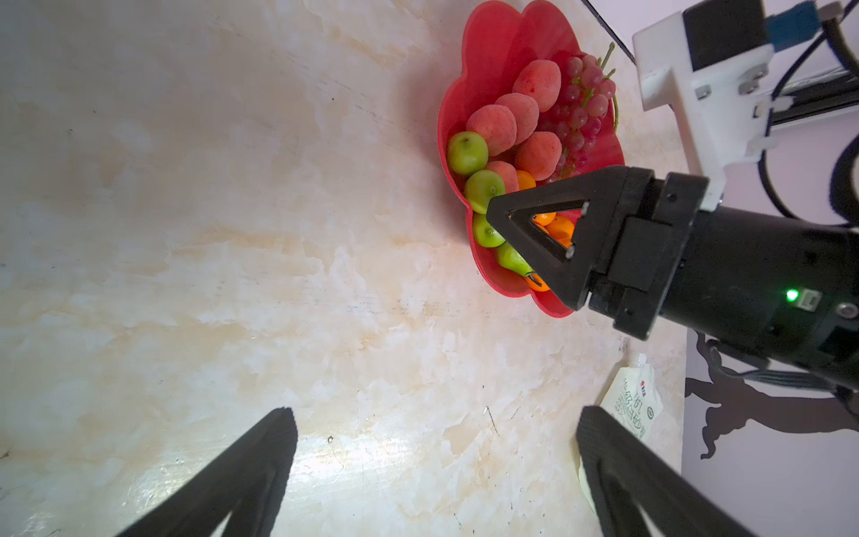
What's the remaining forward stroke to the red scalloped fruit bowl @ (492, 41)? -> About 0.226 m.
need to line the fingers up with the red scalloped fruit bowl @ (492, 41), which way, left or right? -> Hmm, right.
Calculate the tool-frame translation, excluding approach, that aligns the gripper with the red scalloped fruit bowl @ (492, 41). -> It's 0.051 m right and 0.124 m up.
